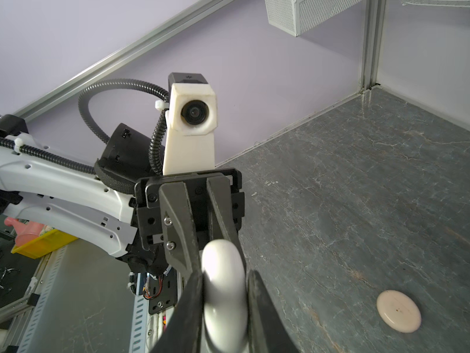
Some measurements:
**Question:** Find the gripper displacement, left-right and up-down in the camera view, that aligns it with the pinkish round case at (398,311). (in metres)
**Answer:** right 0.256 meters and down 0.211 meters

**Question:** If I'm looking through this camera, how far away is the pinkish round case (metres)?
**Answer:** approximately 0.288 meters

